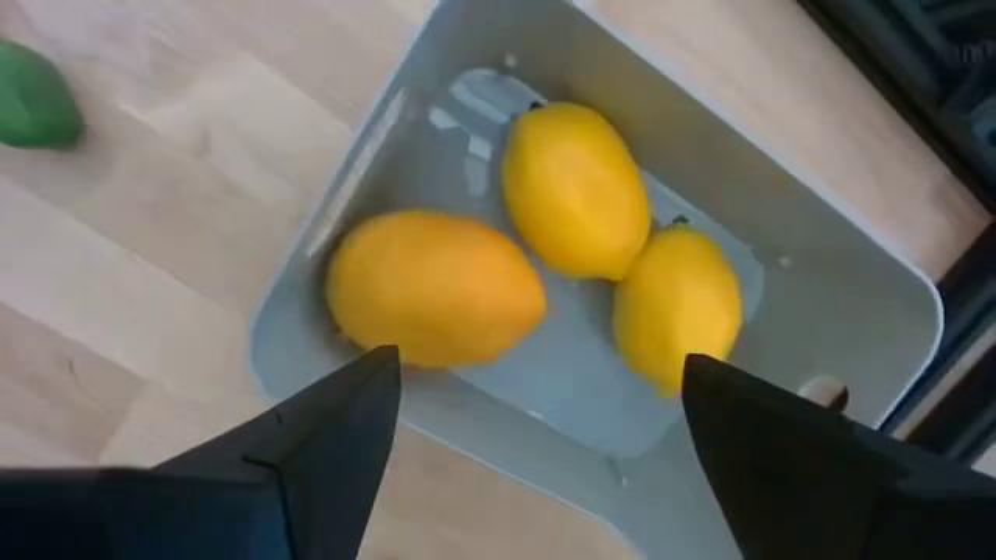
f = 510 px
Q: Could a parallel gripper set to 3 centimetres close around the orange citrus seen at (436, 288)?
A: nope
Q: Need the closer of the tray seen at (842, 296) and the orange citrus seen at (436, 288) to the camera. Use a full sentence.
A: Of the tray seen at (842, 296) and the orange citrus seen at (436, 288), the one in front from the camera's view is the orange citrus.
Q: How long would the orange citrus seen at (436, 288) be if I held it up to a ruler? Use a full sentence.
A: The overall length of the orange citrus seen at (436, 288) works out to 7.9 centimetres.
